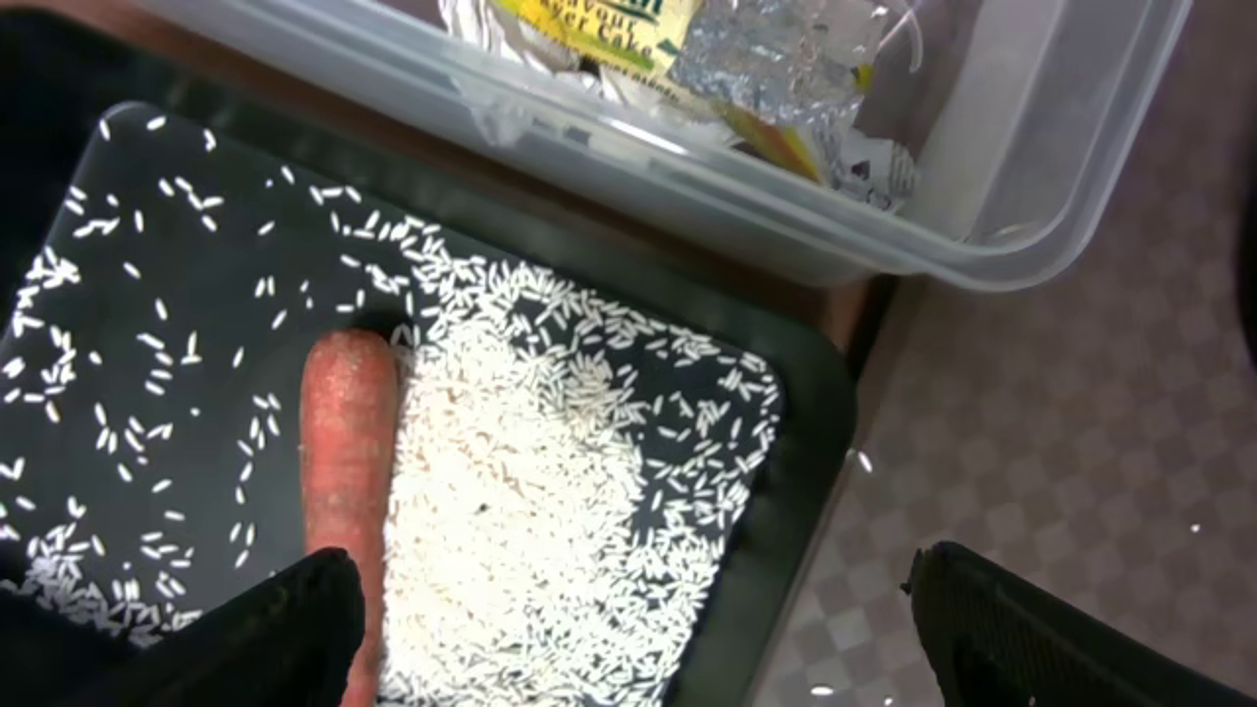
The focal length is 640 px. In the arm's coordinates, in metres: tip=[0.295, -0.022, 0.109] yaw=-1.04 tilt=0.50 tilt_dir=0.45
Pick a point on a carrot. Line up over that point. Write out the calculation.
Carrot: pixel (350, 393)
Where the gripper would land: (614, 472)
Gap right in the image ≈ -0.077 m
Gap up in the image ≈ 0.025 m
Image right, in the arm's axes = (cos(yaw), sin(yaw)) = (cos(-1.04), sin(-1.04)) = (0.506, -0.862)
Image up, in the arm's axes = (-sin(yaw), cos(yaw)) = (0.862, 0.506)
Move = gap right · image right + gap up · image up = -0.077 · (0.506, -0.862) + 0.025 · (0.862, 0.506) = (-0.017, 0.079) m
New position = tip + move = (0.295, -0.022) + (-0.017, 0.079) = (0.278, 0.057) m
Distance to move = √((-0.017)² + 0.079²) = 0.081 m
Lined up already (within 0.02 m)? 0.081 ≥ 0.02, so no
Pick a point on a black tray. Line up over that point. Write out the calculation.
Black tray: pixel (71, 71)
Where the gripper would land: (614, 472)
Gap right in the image ≈ -0.175 m
Gap up in the image ≈ 0.126 m
Image right, in the arm's axes = (cos(yaw), sin(yaw)) = (cos(-1.04), sin(-1.04)) = (0.506, -0.862)
Image up, in the arm's axes = (-sin(yaw), cos(yaw)) = (0.862, 0.506)
Move = gap right · image right + gap up · image up = -0.175 · (0.506, -0.862) + 0.126 · (0.862, 0.506) = (0.020, 0.215) m
New position = tip + move = (0.295, -0.022) + (0.020, 0.215) = (0.315, 0.193) m
Distance to move = √(0.020² + 0.215²) = 0.216 m
Lined up already (within 0.02 m)? 0.216 ≥ 0.02, so no
